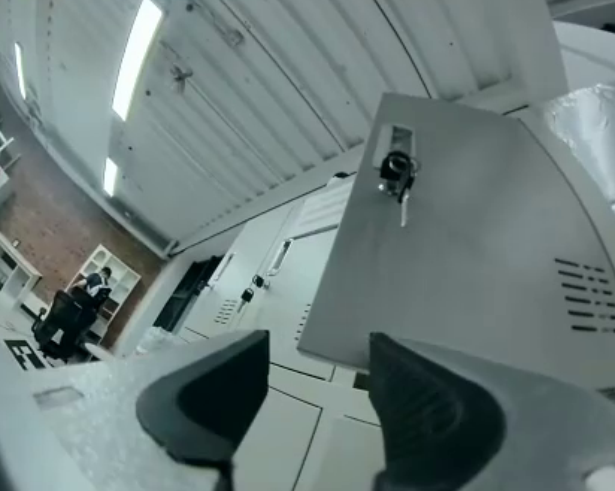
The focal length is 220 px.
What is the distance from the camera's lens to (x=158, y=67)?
1.46 m

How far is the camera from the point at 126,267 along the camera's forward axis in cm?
382.7

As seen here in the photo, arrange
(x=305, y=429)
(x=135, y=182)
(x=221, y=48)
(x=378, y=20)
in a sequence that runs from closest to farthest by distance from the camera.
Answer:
1. (x=305, y=429)
2. (x=378, y=20)
3. (x=221, y=48)
4. (x=135, y=182)

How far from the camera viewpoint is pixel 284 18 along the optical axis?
987 mm

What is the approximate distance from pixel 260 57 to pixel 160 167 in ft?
7.11

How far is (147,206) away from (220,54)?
3478 mm

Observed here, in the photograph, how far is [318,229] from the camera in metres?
0.49

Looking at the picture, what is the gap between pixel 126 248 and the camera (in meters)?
3.88

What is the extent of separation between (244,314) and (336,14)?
154.3 centimetres

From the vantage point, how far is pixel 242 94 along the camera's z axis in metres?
1.51

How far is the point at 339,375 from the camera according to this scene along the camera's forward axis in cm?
24.8

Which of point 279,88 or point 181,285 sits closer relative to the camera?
point 279,88

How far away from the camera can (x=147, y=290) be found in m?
4.05

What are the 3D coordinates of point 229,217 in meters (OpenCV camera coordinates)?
(-1.036, -0.362, 2.885)

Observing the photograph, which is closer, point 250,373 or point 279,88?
point 250,373

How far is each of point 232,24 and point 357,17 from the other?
0.84m

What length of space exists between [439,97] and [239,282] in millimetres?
1505

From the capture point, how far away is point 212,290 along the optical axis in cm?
67.1

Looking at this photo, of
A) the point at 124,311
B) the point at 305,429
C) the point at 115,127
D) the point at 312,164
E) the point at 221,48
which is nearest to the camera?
the point at 305,429

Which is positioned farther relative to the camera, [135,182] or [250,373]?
[135,182]

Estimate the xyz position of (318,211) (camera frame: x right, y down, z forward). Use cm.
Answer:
(2.7, -8.3, 54.4)

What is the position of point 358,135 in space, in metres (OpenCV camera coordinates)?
(0.375, -0.806, 1.503)

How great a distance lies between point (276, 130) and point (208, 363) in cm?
191.5
